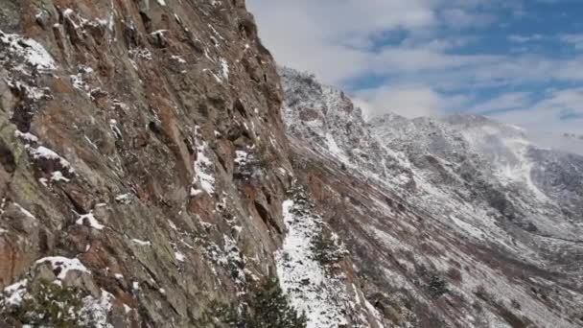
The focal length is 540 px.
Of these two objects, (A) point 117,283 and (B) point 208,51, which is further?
(B) point 208,51

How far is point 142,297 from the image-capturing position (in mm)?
17531

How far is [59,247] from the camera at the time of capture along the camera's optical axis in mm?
15477

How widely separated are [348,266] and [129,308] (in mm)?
24793

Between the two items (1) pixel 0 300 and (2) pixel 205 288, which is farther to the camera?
(2) pixel 205 288

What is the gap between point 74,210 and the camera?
54.5 ft

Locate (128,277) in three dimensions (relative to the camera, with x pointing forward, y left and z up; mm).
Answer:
(17266, 5187, -3626)

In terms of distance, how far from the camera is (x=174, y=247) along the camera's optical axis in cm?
2130

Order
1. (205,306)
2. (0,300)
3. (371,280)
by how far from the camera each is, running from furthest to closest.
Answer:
(371,280), (205,306), (0,300)

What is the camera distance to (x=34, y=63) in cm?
1827

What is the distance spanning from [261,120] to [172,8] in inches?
504

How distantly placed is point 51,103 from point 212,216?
33.4 ft

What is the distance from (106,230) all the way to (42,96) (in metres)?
4.98

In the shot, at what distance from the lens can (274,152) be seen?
140ft

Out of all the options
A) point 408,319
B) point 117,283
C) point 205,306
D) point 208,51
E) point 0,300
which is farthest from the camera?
point 408,319

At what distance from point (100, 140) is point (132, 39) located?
956 cm

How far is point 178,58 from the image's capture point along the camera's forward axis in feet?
103

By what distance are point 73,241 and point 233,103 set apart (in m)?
21.0

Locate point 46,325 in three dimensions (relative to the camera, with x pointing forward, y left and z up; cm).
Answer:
(1344, 609, -401)

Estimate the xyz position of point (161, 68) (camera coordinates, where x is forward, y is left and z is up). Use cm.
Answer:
(2945, 707, 519)

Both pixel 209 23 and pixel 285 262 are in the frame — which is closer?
pixel 285 262

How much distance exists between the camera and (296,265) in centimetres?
3297

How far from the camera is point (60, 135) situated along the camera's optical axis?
1756cm
